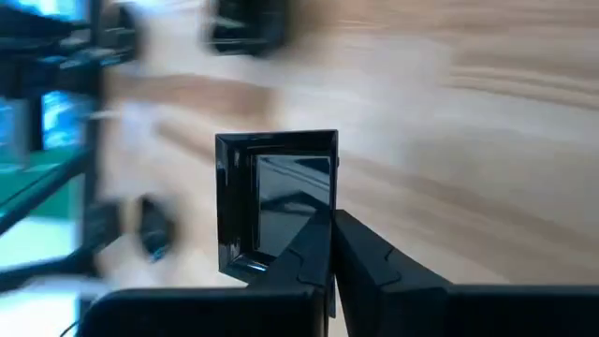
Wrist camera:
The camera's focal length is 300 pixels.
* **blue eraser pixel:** blue eraser not found
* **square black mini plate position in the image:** column 276, row 200
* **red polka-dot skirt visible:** false
